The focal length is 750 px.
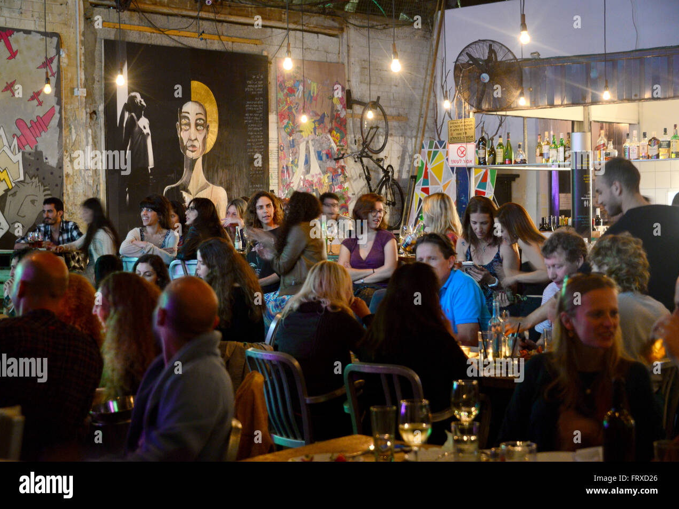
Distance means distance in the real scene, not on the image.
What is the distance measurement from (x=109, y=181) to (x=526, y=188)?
575 cm

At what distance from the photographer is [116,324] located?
10.4ft

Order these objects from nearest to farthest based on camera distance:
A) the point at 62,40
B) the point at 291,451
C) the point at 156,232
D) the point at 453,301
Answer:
the point at 291,451
the point at 453,301
the point at 156,232
the point at 62,40

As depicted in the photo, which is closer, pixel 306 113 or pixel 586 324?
pixel 586 324

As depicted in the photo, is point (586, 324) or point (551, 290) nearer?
point (586, 324)

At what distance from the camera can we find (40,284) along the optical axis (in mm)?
2895

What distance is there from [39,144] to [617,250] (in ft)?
25.1

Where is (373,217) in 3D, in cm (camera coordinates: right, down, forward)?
(30, -33, 664)

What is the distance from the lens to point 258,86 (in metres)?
11.1

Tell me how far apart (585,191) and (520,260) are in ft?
8.12

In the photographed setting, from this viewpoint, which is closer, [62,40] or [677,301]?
[677,301]

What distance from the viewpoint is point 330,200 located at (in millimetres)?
7875

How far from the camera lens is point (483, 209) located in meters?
5.78

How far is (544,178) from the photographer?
10785 millimetres

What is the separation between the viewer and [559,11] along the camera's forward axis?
9.17 meters

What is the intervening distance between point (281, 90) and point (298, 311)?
25.6ft

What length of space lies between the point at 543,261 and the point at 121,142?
243 inches

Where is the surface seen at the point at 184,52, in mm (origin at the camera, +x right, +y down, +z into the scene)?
(-2143, -2787, 10395)

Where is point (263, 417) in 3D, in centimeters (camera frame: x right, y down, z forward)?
(-29, 63, 289)

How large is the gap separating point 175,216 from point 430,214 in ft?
8.85

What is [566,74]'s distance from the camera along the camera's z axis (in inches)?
340

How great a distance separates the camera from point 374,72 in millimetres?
12321

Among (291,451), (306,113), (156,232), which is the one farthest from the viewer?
(306,113)
